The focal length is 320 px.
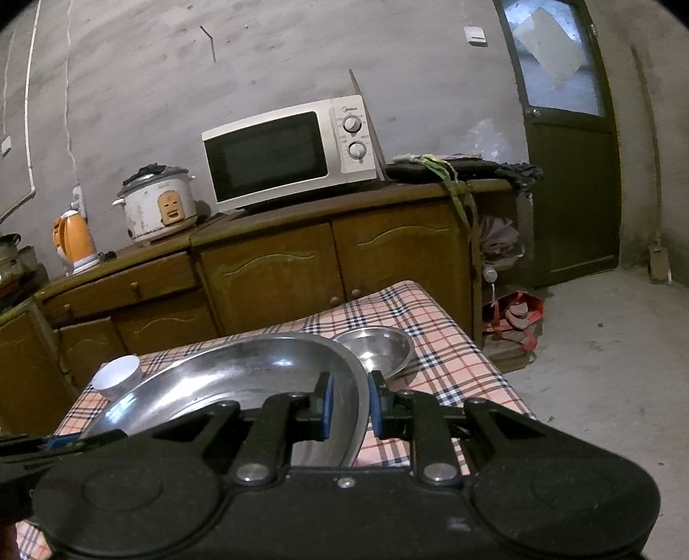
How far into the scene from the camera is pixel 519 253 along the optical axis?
100.5 centimetres

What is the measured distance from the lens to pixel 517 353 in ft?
3.446

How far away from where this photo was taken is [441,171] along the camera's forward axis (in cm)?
74.2

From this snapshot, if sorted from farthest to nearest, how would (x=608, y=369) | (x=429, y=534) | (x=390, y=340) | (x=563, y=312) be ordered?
(x=563, y=312), (x=608, y=369), (x=390, y=340), (x=429, y=534)

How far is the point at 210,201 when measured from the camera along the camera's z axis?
1204 millimetres

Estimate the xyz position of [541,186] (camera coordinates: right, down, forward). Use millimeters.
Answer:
(988, -583, 1323)

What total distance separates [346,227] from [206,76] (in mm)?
961

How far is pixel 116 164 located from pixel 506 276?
1.811 meters

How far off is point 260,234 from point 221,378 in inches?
25.26

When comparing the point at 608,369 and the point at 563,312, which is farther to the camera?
the point at 563,312

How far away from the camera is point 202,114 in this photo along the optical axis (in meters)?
1.060

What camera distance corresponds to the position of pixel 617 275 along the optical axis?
1.489 metres

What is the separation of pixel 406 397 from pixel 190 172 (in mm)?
1370

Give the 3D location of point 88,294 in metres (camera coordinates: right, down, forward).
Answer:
(-0.842, -0.026, 0.800)

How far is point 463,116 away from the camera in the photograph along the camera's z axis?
3.741 ft

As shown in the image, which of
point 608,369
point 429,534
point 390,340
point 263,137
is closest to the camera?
point 429,534

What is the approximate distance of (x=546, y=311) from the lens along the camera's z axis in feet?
4.448

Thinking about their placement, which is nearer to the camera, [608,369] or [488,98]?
[608,369]

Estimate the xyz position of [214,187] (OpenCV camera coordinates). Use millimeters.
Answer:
(-370, -323, 814)

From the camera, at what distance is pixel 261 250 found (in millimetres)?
819

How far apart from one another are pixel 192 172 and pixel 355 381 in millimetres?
1320

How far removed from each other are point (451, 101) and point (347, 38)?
1.678 feet

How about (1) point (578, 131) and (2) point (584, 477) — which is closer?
(2) point (584, 477)
